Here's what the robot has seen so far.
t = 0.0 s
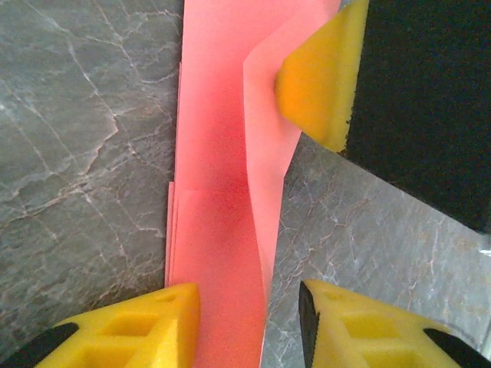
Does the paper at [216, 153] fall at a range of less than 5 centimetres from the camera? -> No
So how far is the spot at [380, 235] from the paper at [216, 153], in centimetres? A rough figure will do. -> 14
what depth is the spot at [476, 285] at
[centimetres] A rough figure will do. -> 34
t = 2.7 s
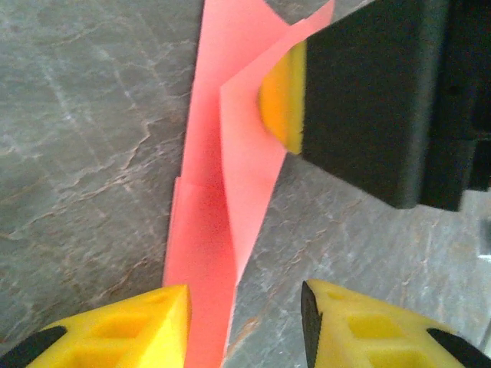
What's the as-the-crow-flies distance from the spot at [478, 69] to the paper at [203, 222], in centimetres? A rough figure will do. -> 10
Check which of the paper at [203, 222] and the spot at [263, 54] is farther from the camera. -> spot at [263, 54]
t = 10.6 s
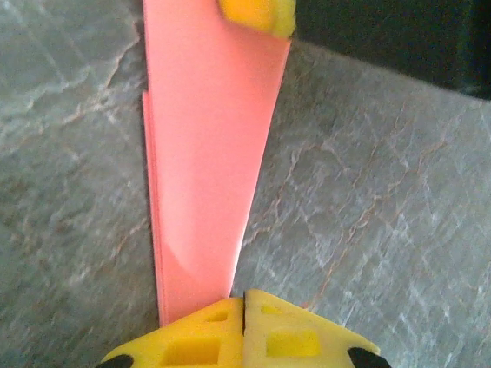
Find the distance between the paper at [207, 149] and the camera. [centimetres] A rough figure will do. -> 9
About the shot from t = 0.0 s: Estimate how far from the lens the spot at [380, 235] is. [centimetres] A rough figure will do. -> 19
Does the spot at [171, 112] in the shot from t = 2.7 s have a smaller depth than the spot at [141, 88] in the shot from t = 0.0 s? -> No
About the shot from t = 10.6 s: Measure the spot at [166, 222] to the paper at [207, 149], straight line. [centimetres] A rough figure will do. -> 2
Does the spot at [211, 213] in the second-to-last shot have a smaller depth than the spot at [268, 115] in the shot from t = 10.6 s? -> No
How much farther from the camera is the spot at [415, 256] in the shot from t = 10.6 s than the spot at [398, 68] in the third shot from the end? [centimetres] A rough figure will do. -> 8
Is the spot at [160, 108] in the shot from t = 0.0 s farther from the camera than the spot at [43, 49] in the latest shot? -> Yes
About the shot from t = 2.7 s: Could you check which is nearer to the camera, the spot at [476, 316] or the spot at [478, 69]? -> spot at [478, 69]
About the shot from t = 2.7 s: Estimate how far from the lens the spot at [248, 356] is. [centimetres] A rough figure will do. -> 13
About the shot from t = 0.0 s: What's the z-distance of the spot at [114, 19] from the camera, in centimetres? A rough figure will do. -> 9
